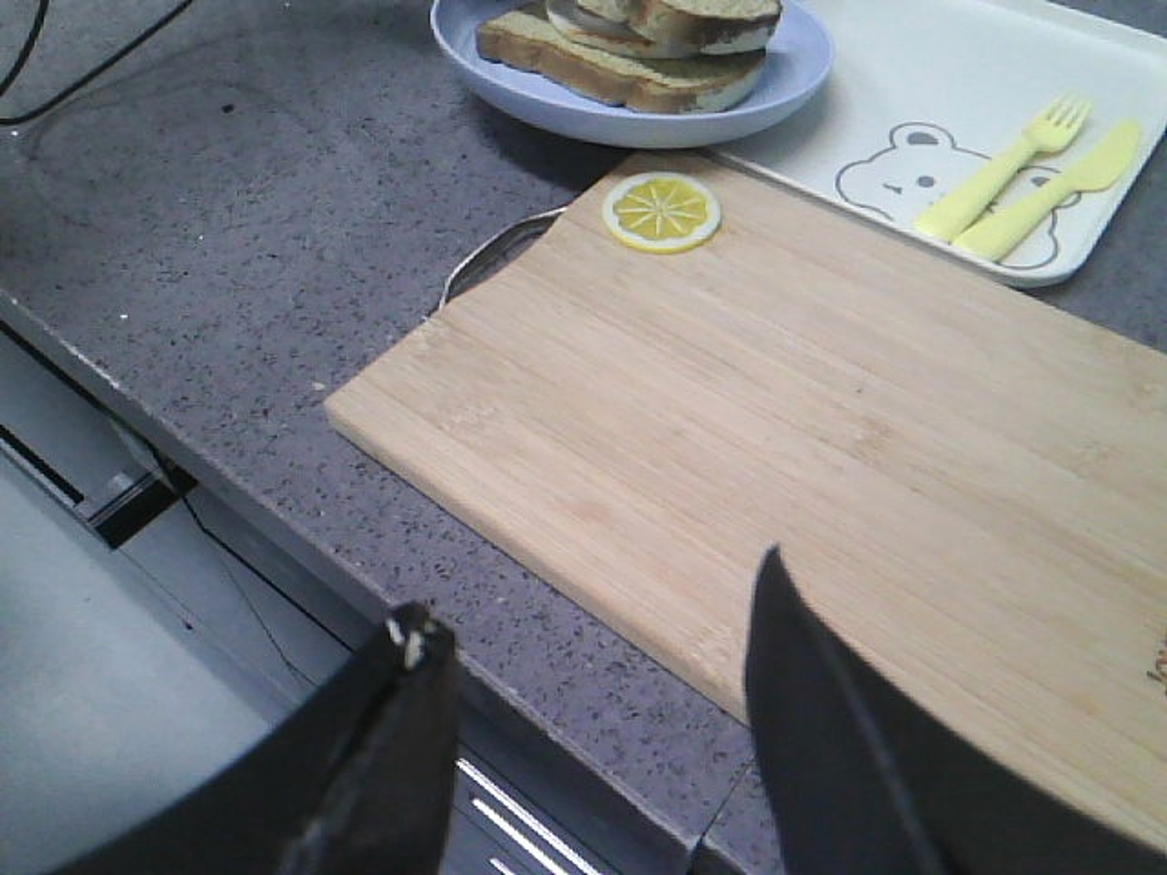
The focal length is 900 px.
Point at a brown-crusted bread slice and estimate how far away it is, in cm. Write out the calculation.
Pixel: (520, 37)
Endpoints: (478, 32), (747, 91)
Span in pixels = sqrt((747 - 478)^2 + (91 - 32)^2) = 275 px
True span ≈ 15.4 cm
Depth = focal length * true span / span in pixels = 900 * 15.4 / 275 = 50.4 cm
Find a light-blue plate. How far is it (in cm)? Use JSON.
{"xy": [799, 53], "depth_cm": 51.4}
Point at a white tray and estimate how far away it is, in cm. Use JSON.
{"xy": [938, 81], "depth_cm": 54.1}
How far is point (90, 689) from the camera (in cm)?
117.3
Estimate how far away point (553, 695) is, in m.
0.307
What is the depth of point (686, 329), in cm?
39.3
